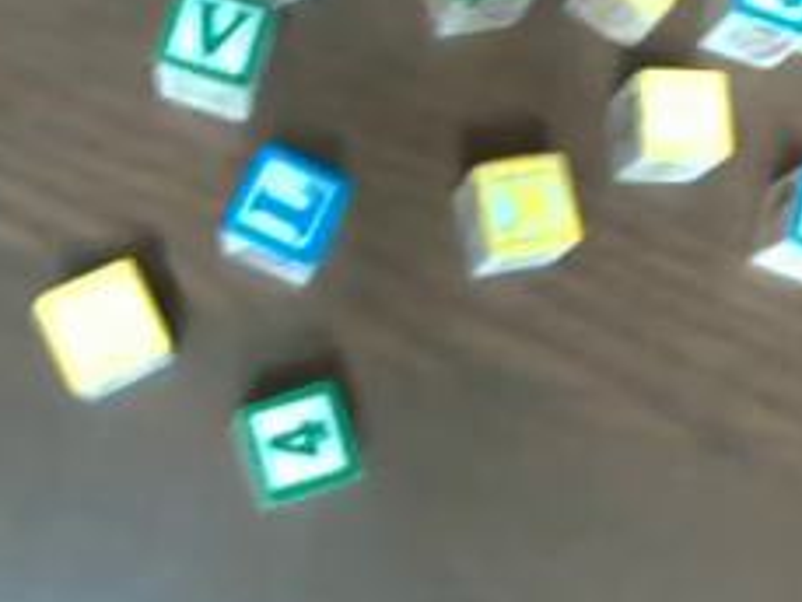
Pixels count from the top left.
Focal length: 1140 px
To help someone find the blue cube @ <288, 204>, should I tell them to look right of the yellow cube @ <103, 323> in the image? yes
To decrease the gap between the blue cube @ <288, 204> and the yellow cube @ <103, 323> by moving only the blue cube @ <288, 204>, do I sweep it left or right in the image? left
